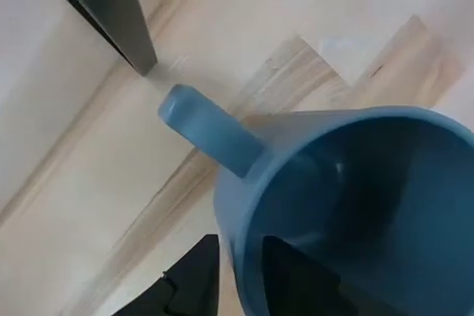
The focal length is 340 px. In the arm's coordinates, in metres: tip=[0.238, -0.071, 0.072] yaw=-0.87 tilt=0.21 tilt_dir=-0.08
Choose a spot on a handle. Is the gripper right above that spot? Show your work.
Handle: at (190, 113)
Spot straight below the gripper: (210, 201)
Error right in the picture ≈ -0.017 m
Error up in the picture ≈ 0.042 m
Picture right, in the arm's axes = (cos(yaw), sin(yaw)) = (cos(-0.87), sin(-0.87)) = (0.645, -0.764)
Picture up, in the arm's axes = (-sin(yaw), cos(yaw)) = (0.764, 0.645)
Move = error right × picture right + error up × picture up = -0.017 × (0.645, -0.764) + 0.042 × (0.764, 0.645) = (0.021, 0.040) m
Target = tip + move = (0.238, -0.071) + (0.021, 0.040) = (0.259, -0.031) m
Distance to move = √(0.021² + 0.040²) = 0.045 m
Lined up (within 0.02 m)? 0.045 ≥ 0.02, so no
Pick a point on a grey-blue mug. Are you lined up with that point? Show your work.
Grey-blue mug: at (372, 183)
Spot straight below the gripper: (210, 201)
Error right in the picture ≈ 0.068 m
Error up in the picture ≈ 0.014 m
Picture right, in the arm's axes = (cos(yaw), sin(yaw)) = (cos(-0.87), sin(-0.87)) = (0.645, -0.764)
Picture up, in the arm's axes = (-sin(yaw), cos(yaw)) = (0.764, 0.645)
Move = error right × picture right + error up × picture up = 0.068 × (0.645, -0.764) + 0.014 × (0.764, 0.645) = (0.055, -0.043) m
Target = tip + move = (0.238, -0.071) + (0.055, -0.043) = (0.293, -0.114) m
Distance to move = √(0.055² + (-0.043)²) = 0.070 m
Lined up (within 0.02 m)? 0.070 ≥ 0.02, so no
